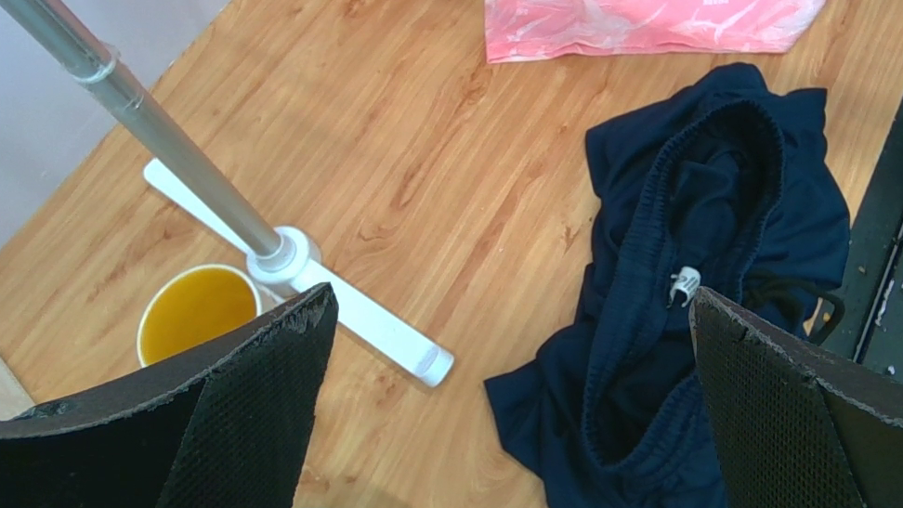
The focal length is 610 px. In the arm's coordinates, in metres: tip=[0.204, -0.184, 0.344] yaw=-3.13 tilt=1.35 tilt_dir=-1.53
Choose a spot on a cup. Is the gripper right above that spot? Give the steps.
Cup: at (211, 298)
Going straight down, the gripper lands at: (581, 451)
Error right in the image: about -0.256 m
Error up in the image: about 0.098 m
Image right, in the arm's axes = (cos(yaw), sin(yaw)) = (cos(-3.13), sin(-3.13)) = (-1.000, -0.012)
Image up, in the arm's axes = (-sin(yaw), cos(yaw)) = (0.012, -1.000)
Move = error right * image right + error up * image up = -0.256 * (-1.000, -0.012) + 0.098 * (0.012, -1.000) = (0.257, -0.095) m
New position = tip + move = (0.204, -0.184) + (0.257, -0.095) = (0.461, -0.279) m
Distance to move = sqrt(0.257^2 + (-0.095)^2) = 0.274 m
Lined up (within 0.02 m)? 0.274 >= 0.02, so no
